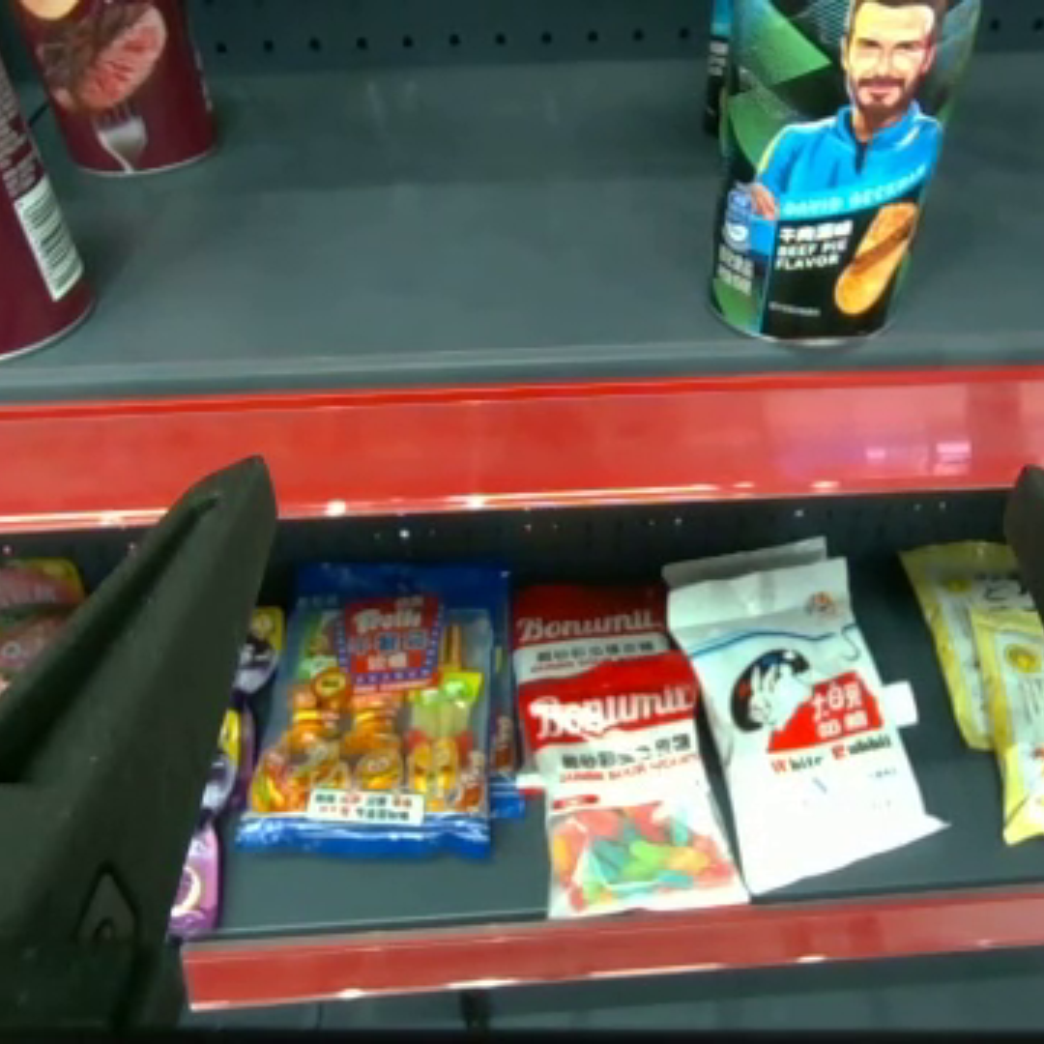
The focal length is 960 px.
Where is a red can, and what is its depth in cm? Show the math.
Location: (108, 44)
Endpoints: (50, 95), (196, 56)
Size in pixels = sqrt((196 - 50)^2 + (95 - 56)^2) = 151 px
True size ≈ 6.1 cm
Depth = focal length * true size / size in pixels = 960 * 6.1 / 151 = 38.8 cm
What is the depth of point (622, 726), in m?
0.636
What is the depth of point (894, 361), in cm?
30.6
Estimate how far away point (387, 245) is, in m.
0.365
